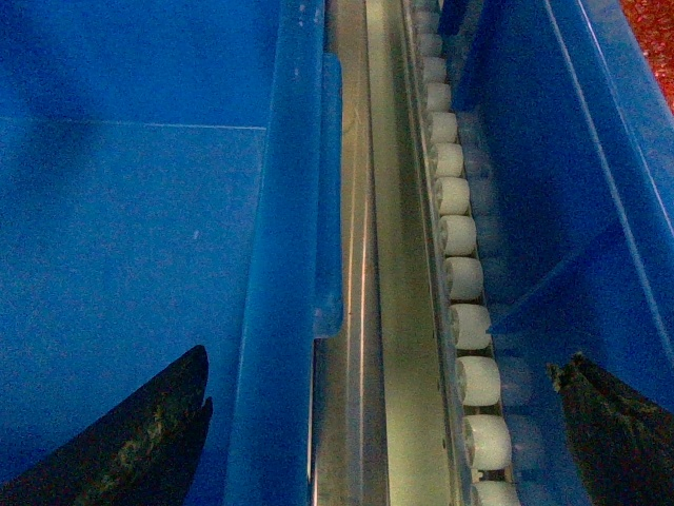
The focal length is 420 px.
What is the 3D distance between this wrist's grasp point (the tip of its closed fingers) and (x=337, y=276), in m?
0.023

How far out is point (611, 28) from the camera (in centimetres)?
14.4

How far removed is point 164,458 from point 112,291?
0.223m

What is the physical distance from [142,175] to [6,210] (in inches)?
3.50

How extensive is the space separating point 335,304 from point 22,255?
27.2 centimetres

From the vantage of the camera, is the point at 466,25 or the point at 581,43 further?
the point at 466,25

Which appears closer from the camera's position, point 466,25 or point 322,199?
point 322,199

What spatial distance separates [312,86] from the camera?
0.406 feet

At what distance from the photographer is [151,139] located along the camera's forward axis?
0.320m

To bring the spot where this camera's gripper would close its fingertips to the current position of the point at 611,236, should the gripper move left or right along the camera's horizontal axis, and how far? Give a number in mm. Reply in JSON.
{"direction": "right", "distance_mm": 70}

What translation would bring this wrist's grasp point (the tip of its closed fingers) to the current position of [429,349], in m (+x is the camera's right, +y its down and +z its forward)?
(0.047, 0.037, 0.183)

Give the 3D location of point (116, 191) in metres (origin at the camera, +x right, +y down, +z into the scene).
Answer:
(-0.164, -0.050, 0.299)

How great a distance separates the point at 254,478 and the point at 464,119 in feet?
1.110

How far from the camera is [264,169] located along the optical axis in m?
0.109

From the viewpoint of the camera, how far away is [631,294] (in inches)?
4.63

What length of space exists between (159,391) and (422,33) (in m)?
0.440

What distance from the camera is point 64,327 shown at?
10.05 inches

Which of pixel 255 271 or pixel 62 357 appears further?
pixel 62 357

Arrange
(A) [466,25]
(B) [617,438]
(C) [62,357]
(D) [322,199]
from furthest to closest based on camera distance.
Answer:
(A) [466,25] > (C) [62,357] > (D) [322,199] > (B) [617,438]

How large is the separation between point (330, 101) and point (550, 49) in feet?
0.311

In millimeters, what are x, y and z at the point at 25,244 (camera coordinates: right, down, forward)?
(-216, -12, 282)

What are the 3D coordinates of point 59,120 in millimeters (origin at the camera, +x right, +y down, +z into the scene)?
(-221, -109, 322)

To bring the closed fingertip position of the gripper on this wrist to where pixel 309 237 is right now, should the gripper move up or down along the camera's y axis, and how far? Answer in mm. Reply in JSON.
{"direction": "up", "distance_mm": 29}

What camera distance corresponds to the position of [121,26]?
256mm

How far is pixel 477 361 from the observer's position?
0.264m

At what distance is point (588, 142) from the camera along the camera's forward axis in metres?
0.137

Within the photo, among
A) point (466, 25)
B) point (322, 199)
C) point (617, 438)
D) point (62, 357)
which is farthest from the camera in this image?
point (466, 25)
